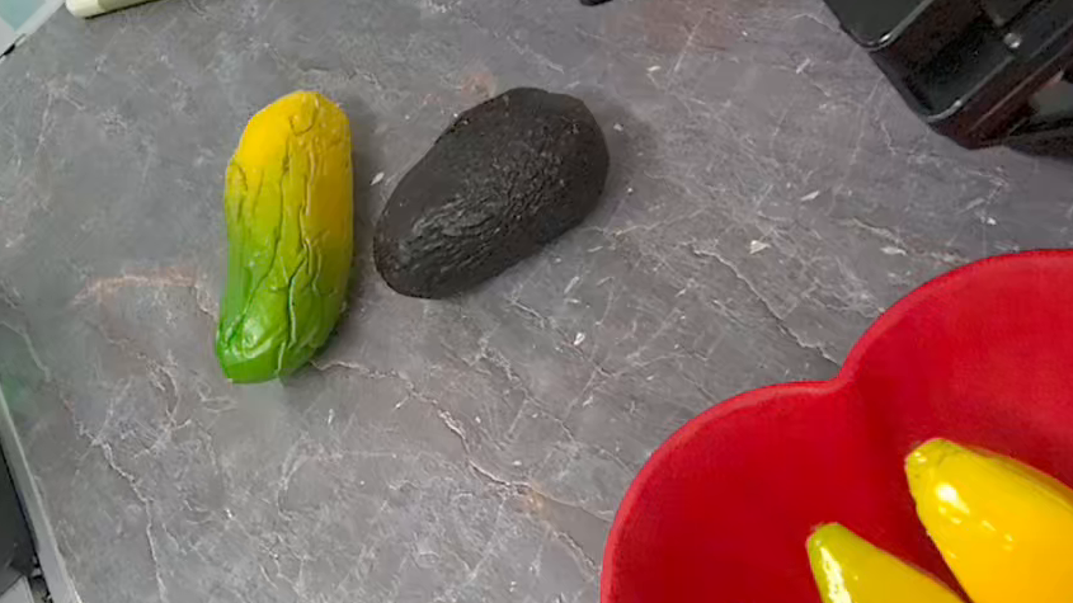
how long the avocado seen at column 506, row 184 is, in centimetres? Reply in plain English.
Measured along its longest side, the avocado seen at column 506, row 184 is about 9.2 centimetres.
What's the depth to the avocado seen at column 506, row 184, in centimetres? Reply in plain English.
The avocado seen at column 506, row 184 has a depth from the camera of 29.3 centimetres.
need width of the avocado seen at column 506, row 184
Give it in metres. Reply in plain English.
In reality, the avocado seen at column 506, row 184 is 0.051 metres wide.
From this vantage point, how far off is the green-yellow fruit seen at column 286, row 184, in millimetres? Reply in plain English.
The camera is separated from the green-yellow fruit seen at column 286, row 184 by 335 millimetres.
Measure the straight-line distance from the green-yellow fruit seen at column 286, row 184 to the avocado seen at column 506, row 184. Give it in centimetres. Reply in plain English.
The straight-line distance between the green-yellow fruit seen at column 286, row 184 and the avocado seen at column 506, row 184 is 9.5 centimetres.
